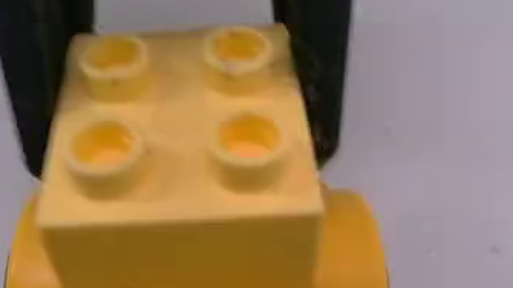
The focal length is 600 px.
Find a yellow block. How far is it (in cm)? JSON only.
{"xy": [181, 199], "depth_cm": 6.8}
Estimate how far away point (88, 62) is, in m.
0.081
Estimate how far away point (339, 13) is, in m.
0.076
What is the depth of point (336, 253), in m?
0.087
